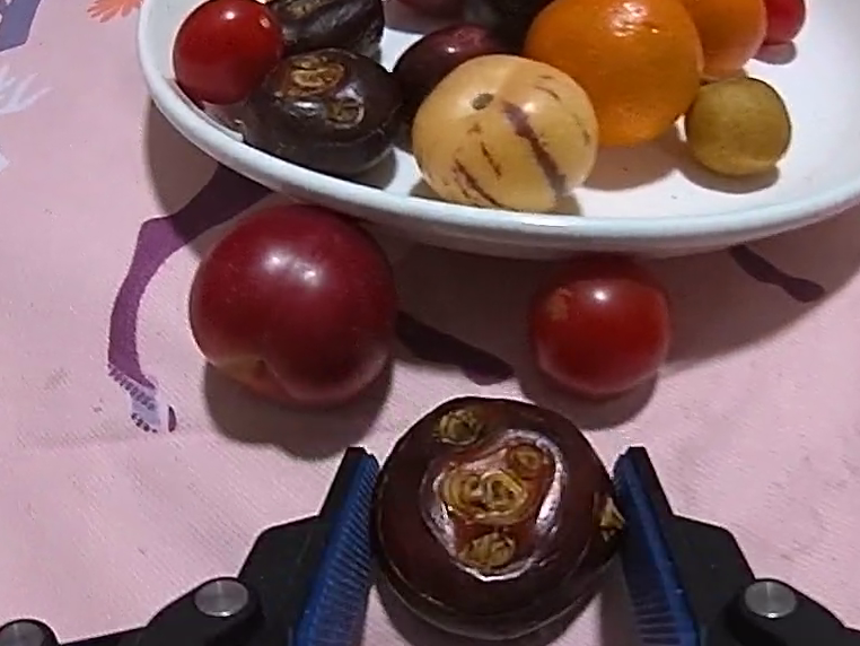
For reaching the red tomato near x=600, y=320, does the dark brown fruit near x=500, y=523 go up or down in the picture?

up

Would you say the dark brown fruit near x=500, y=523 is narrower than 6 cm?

yes

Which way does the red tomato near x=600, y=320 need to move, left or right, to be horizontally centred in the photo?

left

